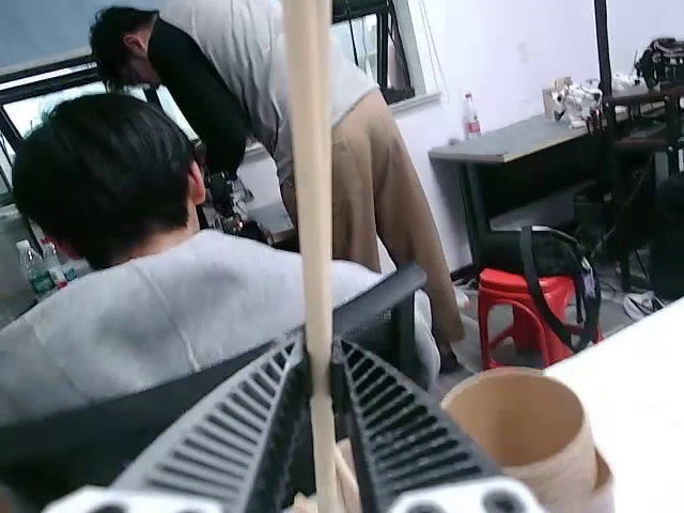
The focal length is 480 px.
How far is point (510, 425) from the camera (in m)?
0.295
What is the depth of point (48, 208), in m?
0.511
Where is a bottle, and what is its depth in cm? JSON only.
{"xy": [471, 122], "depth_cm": 225.1}
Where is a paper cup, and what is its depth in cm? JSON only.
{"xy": [524, 416], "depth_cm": 29.0}
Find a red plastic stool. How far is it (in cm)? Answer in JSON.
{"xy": [502, 288], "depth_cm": 132.9}
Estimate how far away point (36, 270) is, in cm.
150.8
